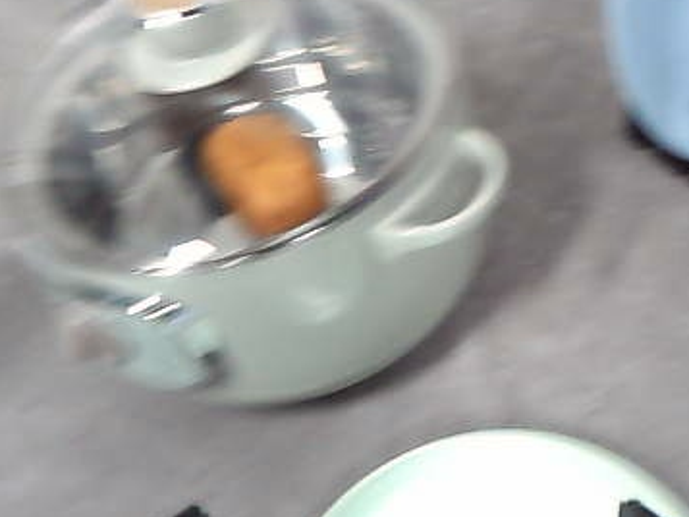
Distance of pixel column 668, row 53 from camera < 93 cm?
Yes

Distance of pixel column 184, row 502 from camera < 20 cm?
No

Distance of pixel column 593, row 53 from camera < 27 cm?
No

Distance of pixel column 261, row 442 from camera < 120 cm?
Yes

